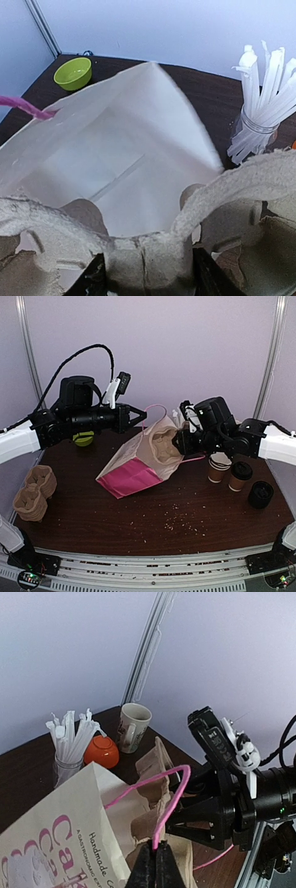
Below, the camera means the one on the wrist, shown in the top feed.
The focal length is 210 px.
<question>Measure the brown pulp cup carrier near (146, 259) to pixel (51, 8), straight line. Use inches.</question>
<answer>30.2 in</answer>
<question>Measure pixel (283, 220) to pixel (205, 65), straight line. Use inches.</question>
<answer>19.6 in</answer>
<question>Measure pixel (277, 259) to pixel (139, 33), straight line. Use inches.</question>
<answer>22.7 in</answer>
